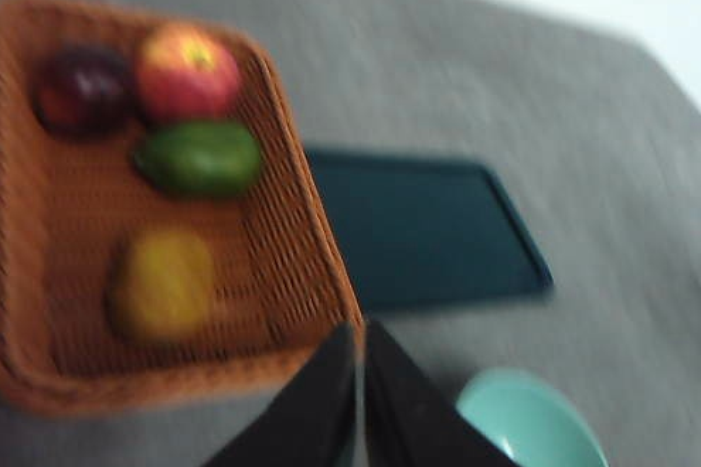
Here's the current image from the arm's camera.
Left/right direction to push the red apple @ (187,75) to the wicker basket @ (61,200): left.
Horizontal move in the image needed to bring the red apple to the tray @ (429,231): right.
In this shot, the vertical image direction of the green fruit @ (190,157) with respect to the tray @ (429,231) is up.
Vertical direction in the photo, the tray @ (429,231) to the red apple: up.
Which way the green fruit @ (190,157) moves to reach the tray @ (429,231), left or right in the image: right.
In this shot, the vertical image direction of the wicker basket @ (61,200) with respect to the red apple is down.
